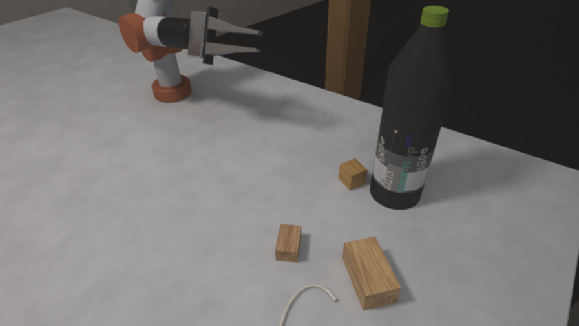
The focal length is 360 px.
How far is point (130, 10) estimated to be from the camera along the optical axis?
2.488 m

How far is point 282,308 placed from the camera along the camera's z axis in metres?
0.479

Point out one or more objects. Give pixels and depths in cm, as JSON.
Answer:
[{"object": "block", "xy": [288, 243], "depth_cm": 52.9}, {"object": "bottle", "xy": [413, 113], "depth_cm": 49.1}]

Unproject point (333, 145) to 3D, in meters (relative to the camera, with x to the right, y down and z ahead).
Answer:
(0.092, -0.036, 0.750)

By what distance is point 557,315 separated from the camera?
0.463 m

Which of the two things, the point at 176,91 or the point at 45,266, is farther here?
the point at 176,91

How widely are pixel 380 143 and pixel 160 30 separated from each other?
0.461 metres

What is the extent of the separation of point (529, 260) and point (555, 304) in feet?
0.224

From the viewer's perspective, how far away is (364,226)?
58.3 centimetres

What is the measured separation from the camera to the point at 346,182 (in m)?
0.648

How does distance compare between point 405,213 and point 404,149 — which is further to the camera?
point 405,213

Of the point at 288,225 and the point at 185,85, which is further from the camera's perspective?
the point at 185,85

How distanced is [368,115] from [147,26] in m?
0.503

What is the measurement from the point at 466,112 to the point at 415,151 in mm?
1764

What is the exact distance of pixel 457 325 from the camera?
0.456 meters

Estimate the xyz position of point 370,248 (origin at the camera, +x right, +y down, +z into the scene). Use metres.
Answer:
(0.113, 0.120, 0.505)

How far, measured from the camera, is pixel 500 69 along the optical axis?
2.471 meters

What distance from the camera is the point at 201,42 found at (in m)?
0.648
